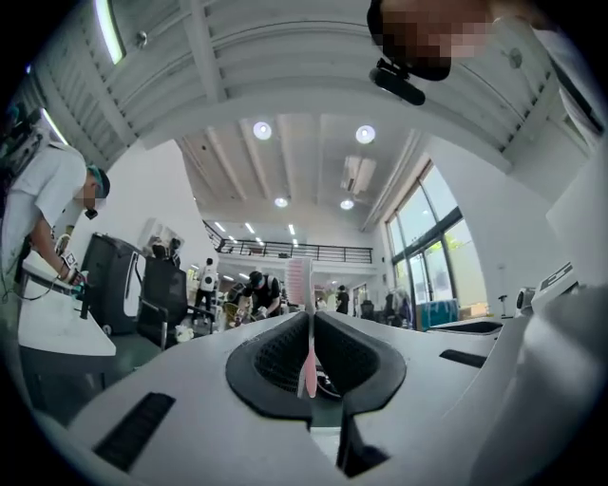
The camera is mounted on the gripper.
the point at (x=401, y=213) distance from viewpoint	457 centimetres
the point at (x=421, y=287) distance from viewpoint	328 centimetres
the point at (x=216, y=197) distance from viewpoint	699 centimetres
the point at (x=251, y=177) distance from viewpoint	593 centimetres
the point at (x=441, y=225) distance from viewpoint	268 centimetres
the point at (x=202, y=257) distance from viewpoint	389 centimetres
